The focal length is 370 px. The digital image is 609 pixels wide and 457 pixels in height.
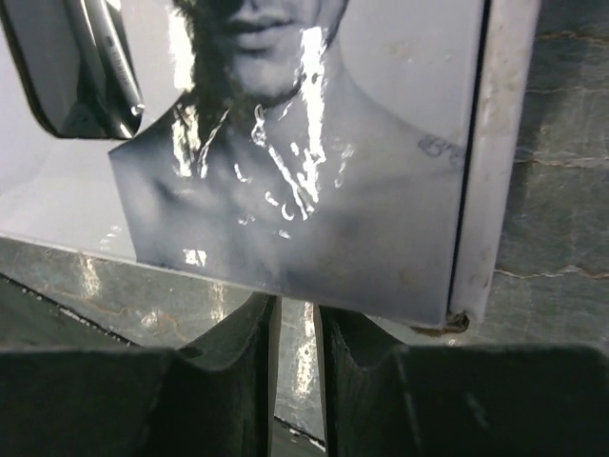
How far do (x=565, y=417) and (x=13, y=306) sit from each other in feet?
1.306

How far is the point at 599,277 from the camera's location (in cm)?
11.6

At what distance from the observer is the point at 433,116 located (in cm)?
7.3

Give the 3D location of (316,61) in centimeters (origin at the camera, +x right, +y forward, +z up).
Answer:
(0.3, 7.6, 3.4)

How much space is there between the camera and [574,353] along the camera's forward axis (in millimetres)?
34

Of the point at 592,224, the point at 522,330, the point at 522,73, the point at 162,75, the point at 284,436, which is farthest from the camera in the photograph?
the point at 284,436

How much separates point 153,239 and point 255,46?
0.181 ft

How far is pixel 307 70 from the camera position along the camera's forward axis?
7.7 centimetres

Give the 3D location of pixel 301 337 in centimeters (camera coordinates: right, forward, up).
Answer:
(-0.1, 18.5, -5.4)

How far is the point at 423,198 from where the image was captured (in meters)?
0.078

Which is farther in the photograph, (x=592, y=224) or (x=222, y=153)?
(x=592, y=224)

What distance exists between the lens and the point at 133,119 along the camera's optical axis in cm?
9.5

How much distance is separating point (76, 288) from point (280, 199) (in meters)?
0.242

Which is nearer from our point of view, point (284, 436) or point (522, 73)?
point (522, 73)

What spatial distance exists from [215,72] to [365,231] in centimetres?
5.0

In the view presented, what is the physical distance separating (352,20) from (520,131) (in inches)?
2.73

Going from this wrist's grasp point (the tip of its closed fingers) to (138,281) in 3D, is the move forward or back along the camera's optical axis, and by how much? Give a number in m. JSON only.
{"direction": "forward", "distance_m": 0.078}

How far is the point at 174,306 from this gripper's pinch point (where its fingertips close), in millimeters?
106

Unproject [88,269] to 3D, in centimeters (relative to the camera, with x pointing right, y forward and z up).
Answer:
(-14.3, 24.7, -2.7)

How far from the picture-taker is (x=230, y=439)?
0.063 m

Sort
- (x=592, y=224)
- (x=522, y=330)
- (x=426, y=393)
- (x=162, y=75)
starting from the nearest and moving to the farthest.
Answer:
(x=426, y=393)
(x=162, y=75)
(x=592, y=224)
(x=522, y=330)

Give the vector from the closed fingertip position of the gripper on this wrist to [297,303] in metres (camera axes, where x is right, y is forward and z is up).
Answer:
(-0.001, 0.028, -0.014)

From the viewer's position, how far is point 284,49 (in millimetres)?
77

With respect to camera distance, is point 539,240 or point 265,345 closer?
point 265,345

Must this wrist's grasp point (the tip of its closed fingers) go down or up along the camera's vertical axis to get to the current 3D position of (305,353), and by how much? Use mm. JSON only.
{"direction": "down", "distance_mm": 42}

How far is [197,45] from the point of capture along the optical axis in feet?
0.279

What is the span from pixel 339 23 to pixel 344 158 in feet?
0.086
